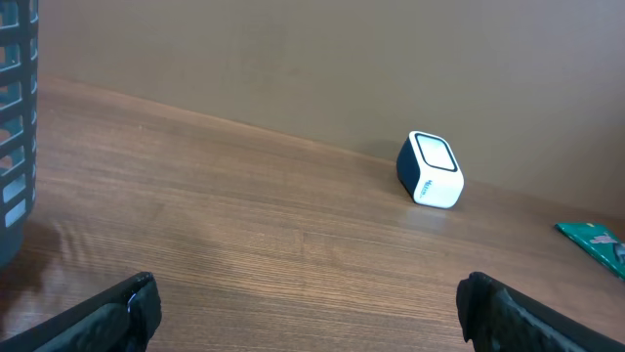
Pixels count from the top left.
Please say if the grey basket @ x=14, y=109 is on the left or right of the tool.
left
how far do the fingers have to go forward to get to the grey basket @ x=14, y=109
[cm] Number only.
11.9
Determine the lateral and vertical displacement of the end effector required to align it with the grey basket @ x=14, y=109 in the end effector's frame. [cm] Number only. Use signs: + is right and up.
(-18.3, 2.5)
